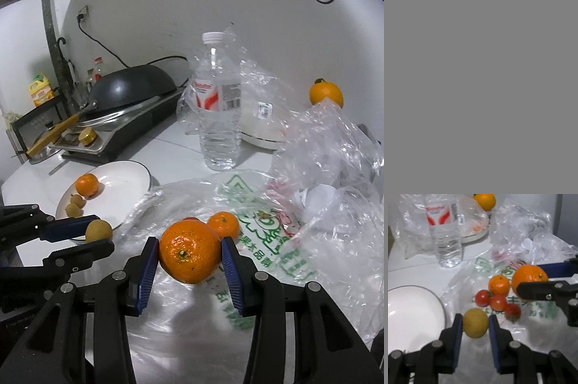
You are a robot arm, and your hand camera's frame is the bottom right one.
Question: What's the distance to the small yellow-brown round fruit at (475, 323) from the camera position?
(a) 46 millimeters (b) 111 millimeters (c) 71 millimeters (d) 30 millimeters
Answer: b

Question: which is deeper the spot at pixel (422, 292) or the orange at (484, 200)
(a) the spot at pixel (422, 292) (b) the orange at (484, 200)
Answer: b

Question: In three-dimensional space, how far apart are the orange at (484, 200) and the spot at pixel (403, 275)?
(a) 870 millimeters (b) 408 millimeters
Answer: b

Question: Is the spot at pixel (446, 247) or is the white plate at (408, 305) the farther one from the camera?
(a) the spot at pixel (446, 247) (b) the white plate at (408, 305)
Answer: a

